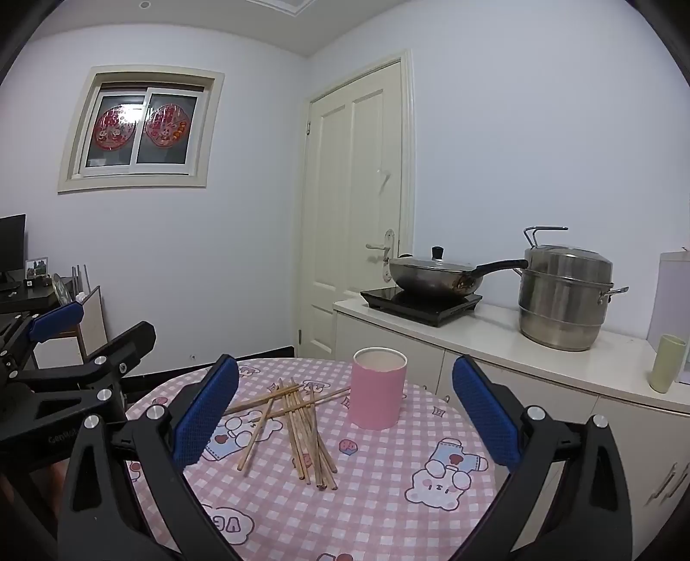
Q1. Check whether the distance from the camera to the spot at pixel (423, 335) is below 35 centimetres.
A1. Nope

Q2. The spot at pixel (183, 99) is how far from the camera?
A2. About 125 centimetres

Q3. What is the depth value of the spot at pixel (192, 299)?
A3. About 149 centimetres

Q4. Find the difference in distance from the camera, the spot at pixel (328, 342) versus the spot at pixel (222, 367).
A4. About 162 centimetres

